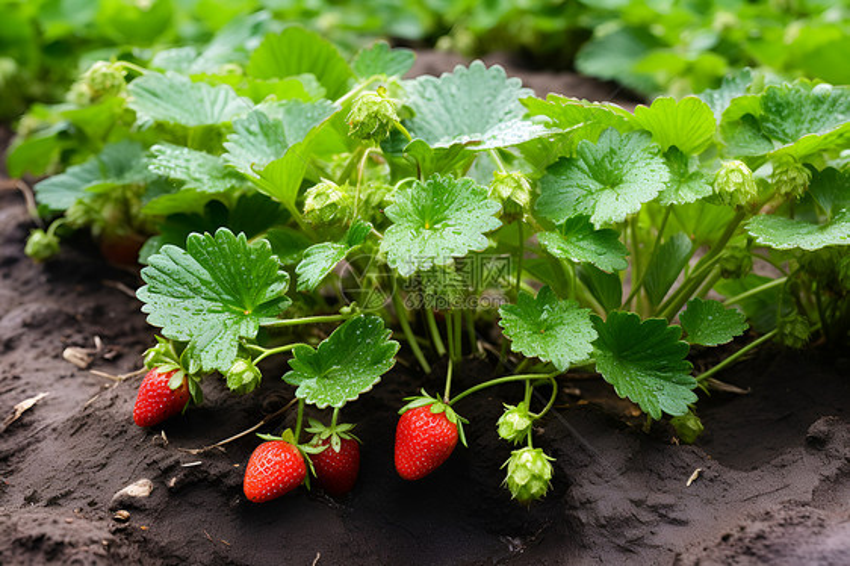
- Looking at the picture, what's the actual width of the red strawberry seen at x=425, y=438?
- about 2.6 cm
- will need to grip the green leaf seen at x=214, y=295, how wide is it
- about 6.4 cm
- Need the red strawberry seen at x=425, y=438's length.
- about 3.7 cm
- Looking at this photo, what's the depth of the green stem seen at x=501, y=382?
- about 49.7 cm
- Estimate the camera's range to the red strawberry seen at x=425, y=438.
- about 46.3 cm
